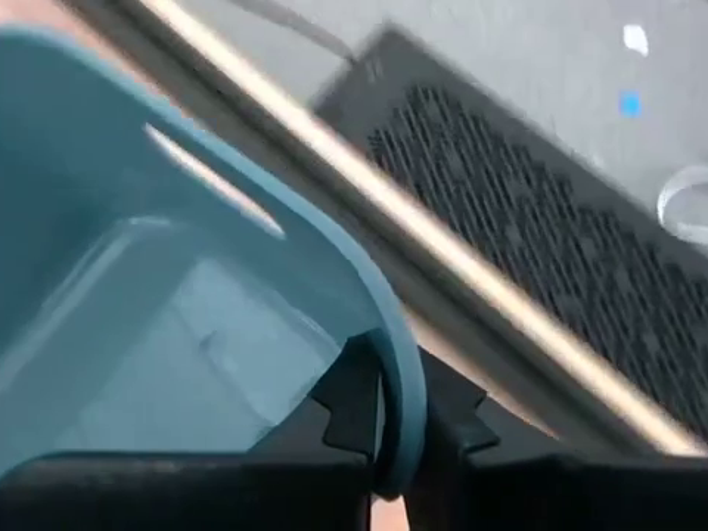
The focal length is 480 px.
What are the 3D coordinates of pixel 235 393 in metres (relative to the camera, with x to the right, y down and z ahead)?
(-0.041, 0.043, 0.161)

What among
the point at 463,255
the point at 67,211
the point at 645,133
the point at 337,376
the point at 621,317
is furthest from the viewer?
the point at 645,133

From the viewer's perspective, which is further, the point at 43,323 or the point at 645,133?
the point at 645,133

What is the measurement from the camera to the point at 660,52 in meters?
1.166

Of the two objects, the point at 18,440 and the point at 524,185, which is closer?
the point at 18,440

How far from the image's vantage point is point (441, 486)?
6.8 centimetres

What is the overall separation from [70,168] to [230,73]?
0.278 feet

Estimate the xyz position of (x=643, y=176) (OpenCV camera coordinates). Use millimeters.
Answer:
(657, -202, 1106)

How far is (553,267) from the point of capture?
473 mm

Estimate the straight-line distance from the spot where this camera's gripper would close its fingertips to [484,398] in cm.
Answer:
3.7

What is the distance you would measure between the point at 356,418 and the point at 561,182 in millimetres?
483

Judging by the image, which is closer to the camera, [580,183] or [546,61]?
[580,183]

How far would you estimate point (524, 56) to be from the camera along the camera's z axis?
1.170 meters

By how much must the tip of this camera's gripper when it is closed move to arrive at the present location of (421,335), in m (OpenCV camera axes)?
(0.019, 0.008, 0.079)

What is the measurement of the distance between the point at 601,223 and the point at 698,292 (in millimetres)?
109

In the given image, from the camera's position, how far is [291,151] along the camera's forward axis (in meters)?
0.193

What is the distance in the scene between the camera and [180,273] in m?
0.167

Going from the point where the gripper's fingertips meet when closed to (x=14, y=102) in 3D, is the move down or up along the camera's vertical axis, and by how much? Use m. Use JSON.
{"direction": "up", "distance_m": 0.063}

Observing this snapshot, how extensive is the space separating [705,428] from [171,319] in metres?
0.484

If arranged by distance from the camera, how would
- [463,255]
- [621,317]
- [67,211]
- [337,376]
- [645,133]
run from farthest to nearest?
[645,133], [621,317], [463,255], [67,211], [337,376]

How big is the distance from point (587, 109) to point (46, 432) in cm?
125.3

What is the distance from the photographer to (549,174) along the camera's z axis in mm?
492

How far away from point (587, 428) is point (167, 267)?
16.2 centimetres

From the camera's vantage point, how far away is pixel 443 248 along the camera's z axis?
0.187 m

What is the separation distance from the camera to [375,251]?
0.187m

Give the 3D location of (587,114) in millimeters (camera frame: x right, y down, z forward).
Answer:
(546, -354, 1138)

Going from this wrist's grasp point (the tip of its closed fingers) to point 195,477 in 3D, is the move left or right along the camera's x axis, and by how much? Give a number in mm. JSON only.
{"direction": "left", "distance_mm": 18}
